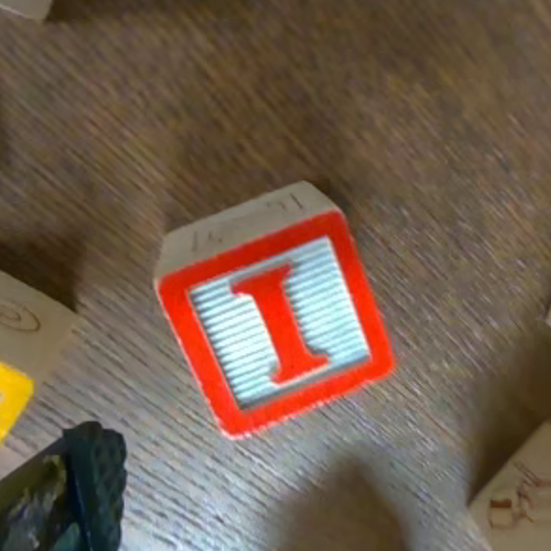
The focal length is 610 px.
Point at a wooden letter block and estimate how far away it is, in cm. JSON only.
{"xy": [262, 286], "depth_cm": 9.3}
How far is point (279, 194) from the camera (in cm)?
11.8
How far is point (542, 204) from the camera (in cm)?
13.5
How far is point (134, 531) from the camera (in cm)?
13.1
